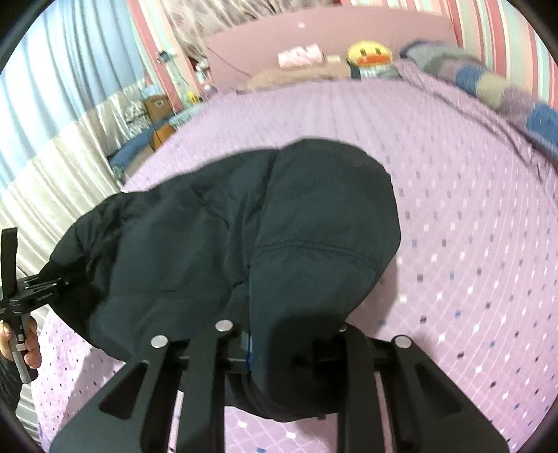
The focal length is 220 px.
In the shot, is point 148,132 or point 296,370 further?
point 148,132

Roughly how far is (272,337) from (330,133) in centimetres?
52.0

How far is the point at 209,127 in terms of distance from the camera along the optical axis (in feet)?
2.650

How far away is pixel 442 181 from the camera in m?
0.301

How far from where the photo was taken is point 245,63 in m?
1.264

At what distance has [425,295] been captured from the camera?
19.7 centimetres

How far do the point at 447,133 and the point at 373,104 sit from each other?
0.295 m

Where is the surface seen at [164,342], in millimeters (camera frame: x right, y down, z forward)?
(-42, 41, 62)

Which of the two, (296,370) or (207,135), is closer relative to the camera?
(296,370)

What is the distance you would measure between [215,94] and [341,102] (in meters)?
1.345

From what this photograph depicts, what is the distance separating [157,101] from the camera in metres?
1.555

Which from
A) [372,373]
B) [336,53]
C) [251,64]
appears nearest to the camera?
[372,373]

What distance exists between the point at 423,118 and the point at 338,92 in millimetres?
415

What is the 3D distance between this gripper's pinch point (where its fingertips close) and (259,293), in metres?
0.047

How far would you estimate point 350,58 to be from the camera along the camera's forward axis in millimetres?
1021

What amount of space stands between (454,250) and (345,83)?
3.319 ft

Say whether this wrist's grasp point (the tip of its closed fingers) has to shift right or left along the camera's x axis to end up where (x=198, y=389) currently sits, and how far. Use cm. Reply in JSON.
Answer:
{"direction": "left", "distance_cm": 2.4}

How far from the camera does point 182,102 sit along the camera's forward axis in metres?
1.675

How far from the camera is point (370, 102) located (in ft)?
2.007

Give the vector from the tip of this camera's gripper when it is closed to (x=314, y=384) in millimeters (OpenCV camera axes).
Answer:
(12, 23, -63)

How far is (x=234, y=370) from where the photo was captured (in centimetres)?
6.5

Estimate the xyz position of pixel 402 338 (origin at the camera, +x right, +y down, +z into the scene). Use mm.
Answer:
(46, 41, 64)

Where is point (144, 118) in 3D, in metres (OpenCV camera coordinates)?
(-1.217, -0.993, 1.473)

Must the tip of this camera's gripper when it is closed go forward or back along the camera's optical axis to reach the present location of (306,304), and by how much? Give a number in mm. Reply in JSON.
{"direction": "back", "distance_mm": 52}

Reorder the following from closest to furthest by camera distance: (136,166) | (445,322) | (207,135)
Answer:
(445,322) < (207,135) < (136,166)

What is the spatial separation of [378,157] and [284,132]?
28.8 cm

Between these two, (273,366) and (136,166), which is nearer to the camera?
(273,366)
